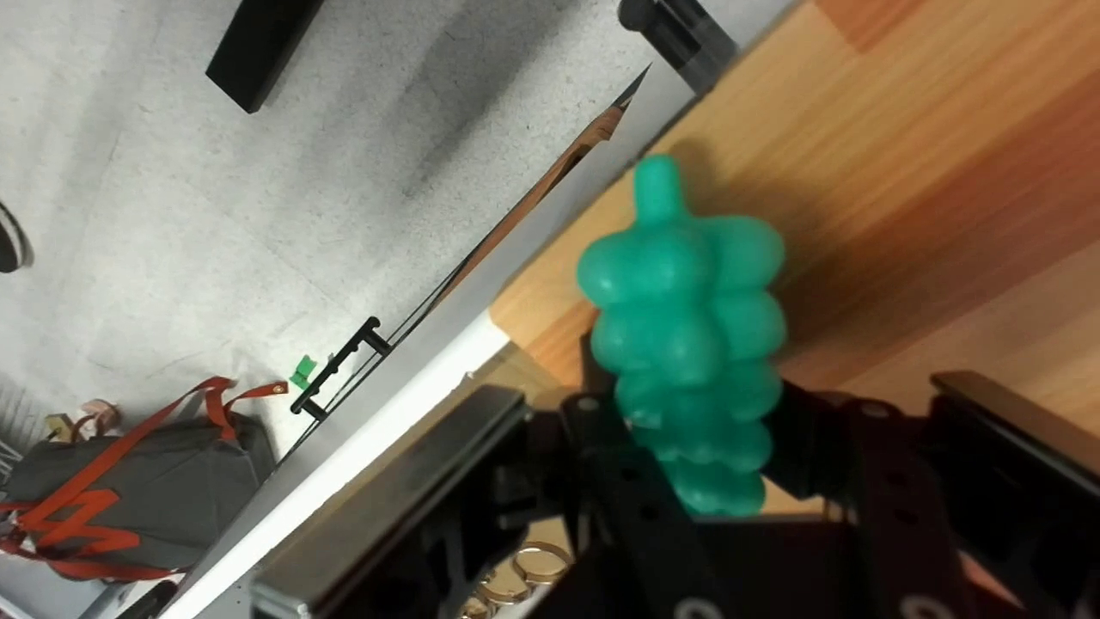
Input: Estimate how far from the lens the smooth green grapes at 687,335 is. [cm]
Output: 12.5cm or so.
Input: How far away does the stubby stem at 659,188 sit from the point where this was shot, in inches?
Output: 5.3in or so.
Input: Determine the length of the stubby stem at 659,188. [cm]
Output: Estimated 1.4cm.
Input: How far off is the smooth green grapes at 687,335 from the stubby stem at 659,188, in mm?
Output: Around 32mm.
